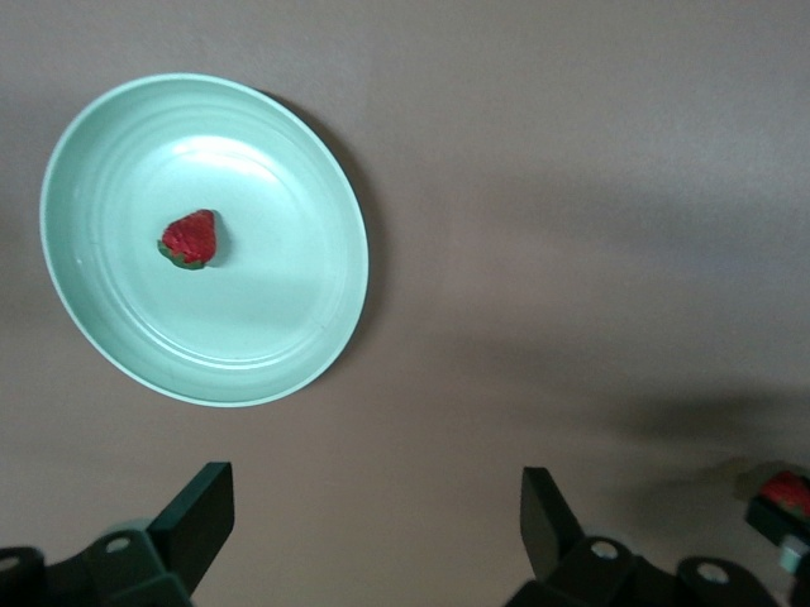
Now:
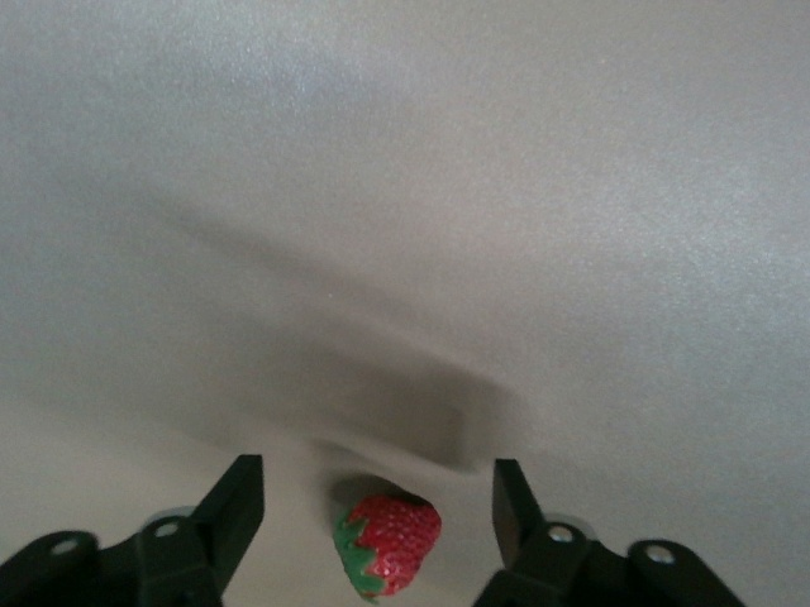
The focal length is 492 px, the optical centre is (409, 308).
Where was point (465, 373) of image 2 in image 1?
[783, 390]
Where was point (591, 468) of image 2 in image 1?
out of view
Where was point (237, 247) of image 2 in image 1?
[657, 360]
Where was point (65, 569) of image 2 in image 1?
on the gripper
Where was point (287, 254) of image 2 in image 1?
[684, 358]
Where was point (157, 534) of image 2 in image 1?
on the gripper
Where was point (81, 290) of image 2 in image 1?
[572, 400]
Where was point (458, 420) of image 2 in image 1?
[782, 412]
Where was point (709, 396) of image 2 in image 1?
out of view
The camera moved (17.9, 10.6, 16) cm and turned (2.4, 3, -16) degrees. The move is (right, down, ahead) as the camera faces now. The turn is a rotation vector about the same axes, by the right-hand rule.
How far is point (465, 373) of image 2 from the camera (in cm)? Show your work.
Match in image 1: (783, 390)
Lens distortion: small
Without the rotation = (783, 390) rotated by (-2.4, -3, 16) degrees = (710, 502)
Parallax in x = 710 - 465 = 245 px
Pixels from centre = 710 - 409 = 301 px
Depth = (focal length · move right - pixels from centre · move ahead) / parallax = (492 · 17.9 - 301 · 16) / 245 = (8806.8 - 4816) / 245 = 3990.8 / 245 = 16.3 cm
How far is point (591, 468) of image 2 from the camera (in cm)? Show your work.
Match in image 1: out of view, so can't triangulate
Depth ≈ 16.2 cm
